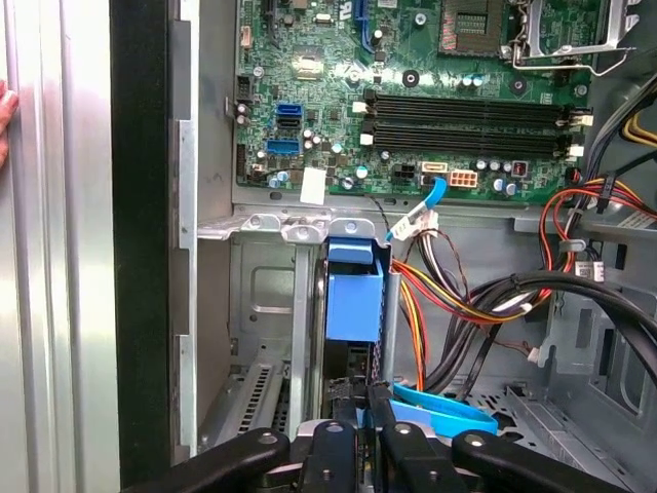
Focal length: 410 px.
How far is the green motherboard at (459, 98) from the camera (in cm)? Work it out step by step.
Physical size ~ 24.5 cm
Edge pixels: (236, 88), (585, 104)
Size in pixels = sqrt((585 - 236)**2 + (104 - 88)**2) = 349 px
Depth = focal length * physical size / size in pixels = 410 * 24.5 / 349 = 28.8 cm
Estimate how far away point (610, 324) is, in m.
0.310
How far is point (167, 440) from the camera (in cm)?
14.9
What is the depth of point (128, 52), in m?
0.130
